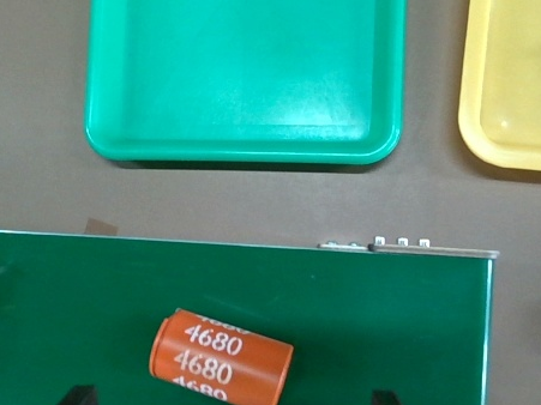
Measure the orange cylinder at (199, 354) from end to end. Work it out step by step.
Real size ≈ 6.9 cm
Opposite edges: (154, 339), (283, 382)
Apparent size = √((283 - 154)² + (382 - 339)²) = 136 px
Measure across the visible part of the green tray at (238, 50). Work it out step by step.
Real size ≈ 25.1 cm
Opposite edges: (90, 48), (403, 53)
Apparent size = √((403 - 90)² + (53 - 48)²) = 313 px
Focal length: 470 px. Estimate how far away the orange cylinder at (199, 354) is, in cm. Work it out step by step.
Distance = focal length × real size / apparent size = 470 × 6.9 / 136 = 23.8 cm
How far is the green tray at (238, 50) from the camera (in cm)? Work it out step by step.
Distance = focal length × real size / apparent size = 470 × 25.1 / 313 = 37.7 cm
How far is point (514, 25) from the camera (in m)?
0.355
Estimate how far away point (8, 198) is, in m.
0.415
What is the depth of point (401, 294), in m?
0.297
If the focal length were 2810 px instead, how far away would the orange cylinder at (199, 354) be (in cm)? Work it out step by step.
Distance = focal length × real size / apparent size = 2810 × 6.9 / 136 = 142.6 cm
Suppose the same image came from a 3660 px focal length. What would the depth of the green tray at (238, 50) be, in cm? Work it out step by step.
Distance = focal length × real size / apparent size = 3660 × 25.1 / 313 = 293.5 cm
